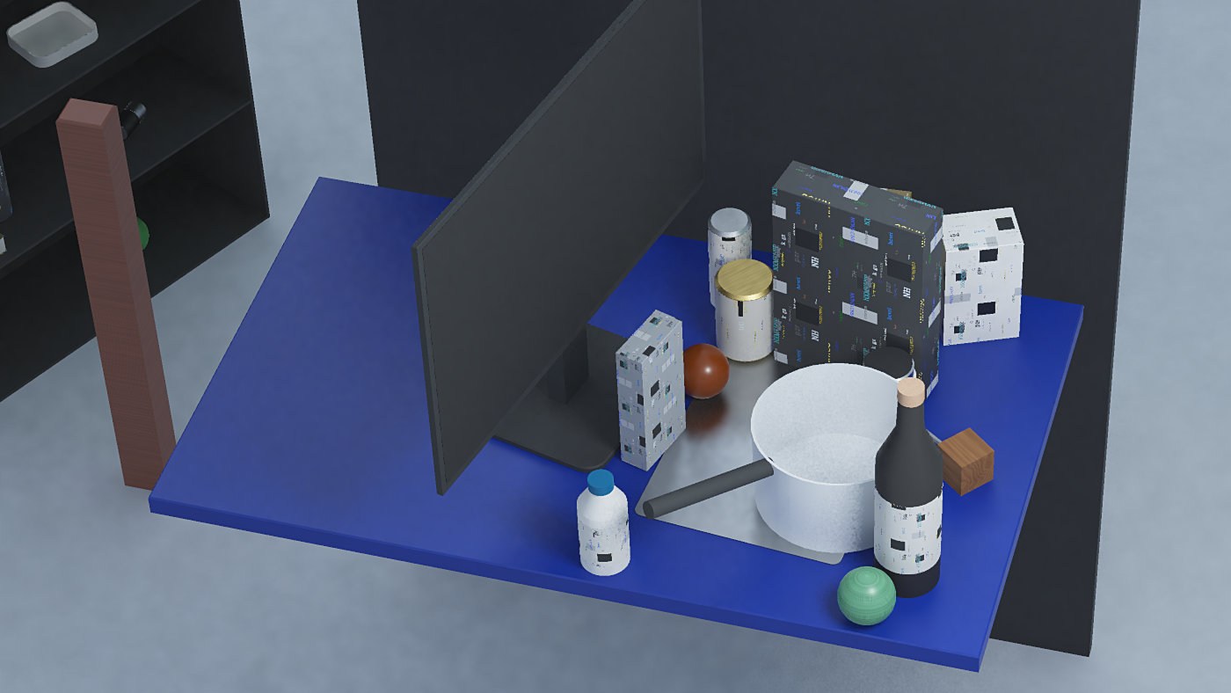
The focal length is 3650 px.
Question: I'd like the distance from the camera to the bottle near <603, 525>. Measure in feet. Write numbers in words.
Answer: Fourteen feet.

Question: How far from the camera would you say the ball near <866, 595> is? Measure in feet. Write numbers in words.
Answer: Thirteen feet.

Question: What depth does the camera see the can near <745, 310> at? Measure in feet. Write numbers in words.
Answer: Fourteen feet.

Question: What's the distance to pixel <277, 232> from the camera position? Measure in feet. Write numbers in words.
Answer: Twenty feet.

